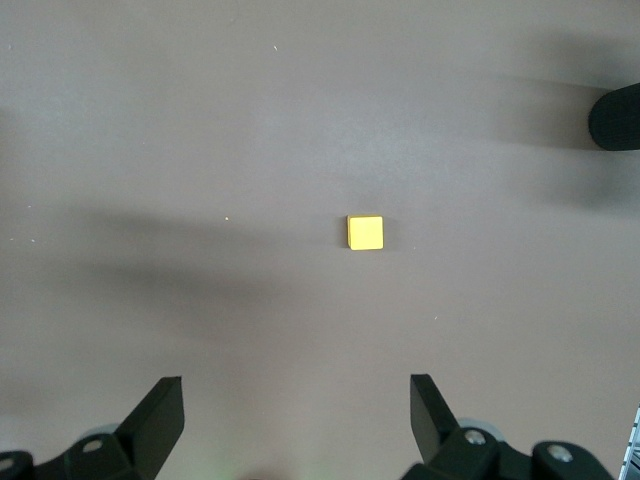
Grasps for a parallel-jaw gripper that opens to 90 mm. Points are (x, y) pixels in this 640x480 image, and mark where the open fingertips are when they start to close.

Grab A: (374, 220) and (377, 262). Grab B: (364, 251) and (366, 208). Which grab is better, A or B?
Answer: B

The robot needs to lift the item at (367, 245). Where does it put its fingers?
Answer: [[341, 231], [385, 229]]

